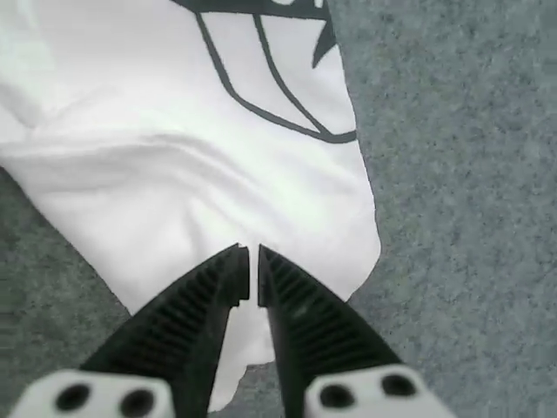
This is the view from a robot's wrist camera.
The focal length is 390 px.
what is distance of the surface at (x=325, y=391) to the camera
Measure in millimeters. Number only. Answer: 75
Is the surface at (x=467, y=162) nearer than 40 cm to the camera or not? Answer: yes
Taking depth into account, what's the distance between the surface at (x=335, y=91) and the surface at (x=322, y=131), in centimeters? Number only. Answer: 2
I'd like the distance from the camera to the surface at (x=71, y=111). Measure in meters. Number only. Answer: 0.15
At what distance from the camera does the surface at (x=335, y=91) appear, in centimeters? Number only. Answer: 18
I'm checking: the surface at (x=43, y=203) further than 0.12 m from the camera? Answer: yes
